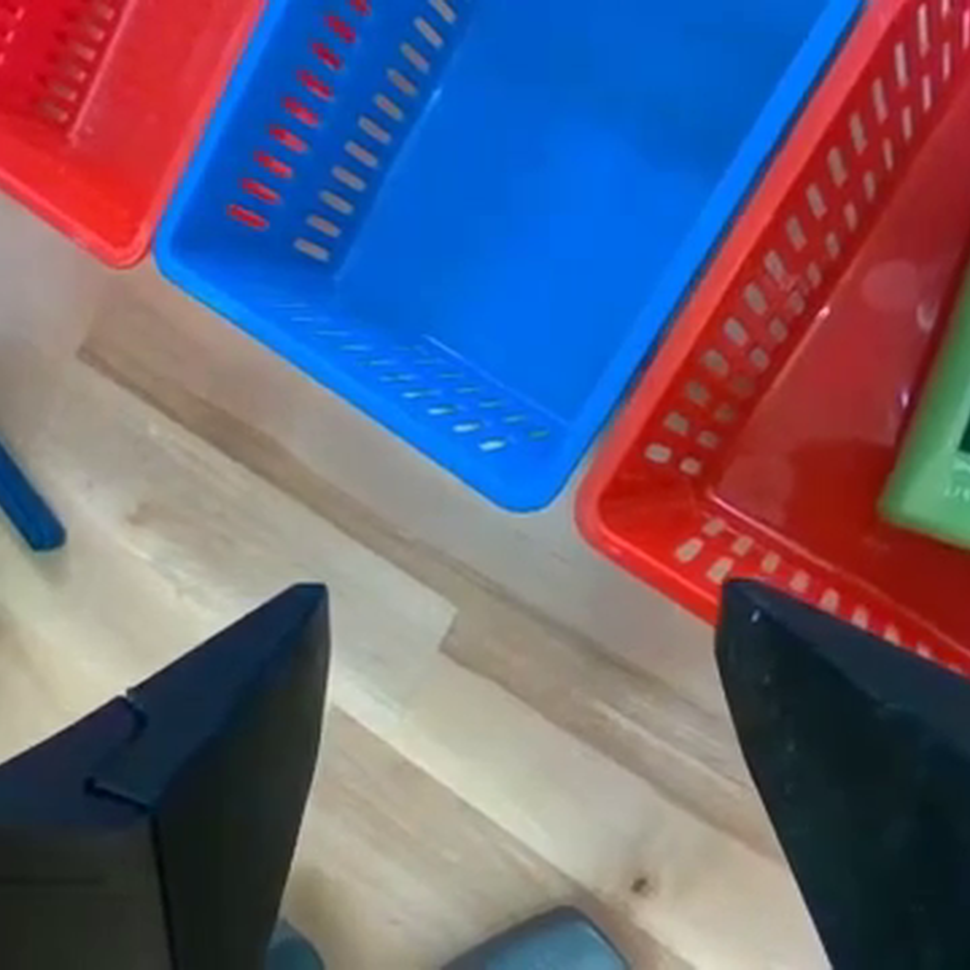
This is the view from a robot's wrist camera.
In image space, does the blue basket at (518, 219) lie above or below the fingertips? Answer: above
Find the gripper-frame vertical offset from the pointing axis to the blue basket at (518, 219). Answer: 4.0cm up
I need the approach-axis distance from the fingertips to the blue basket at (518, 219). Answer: around 13.9cm
